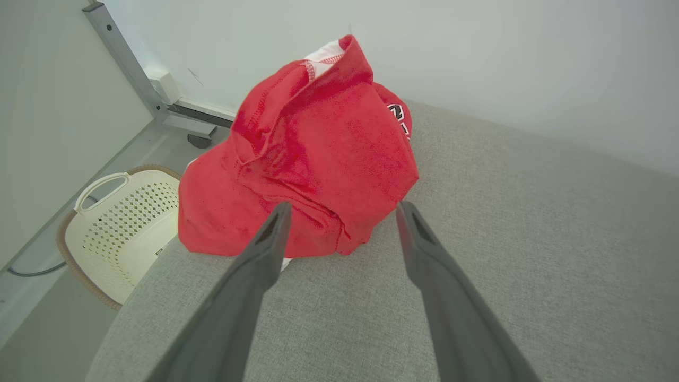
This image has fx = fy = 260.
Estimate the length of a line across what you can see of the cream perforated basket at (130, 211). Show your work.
Physical size ≈ 29.1 cm
Opposite edges: (80, 278), (164, 167)
Apparent size = √((164 − 80)² + (278 − 167)²) = 139 px
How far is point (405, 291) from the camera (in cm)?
23.0
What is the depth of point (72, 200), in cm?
63.6
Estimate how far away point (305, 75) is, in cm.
20.0
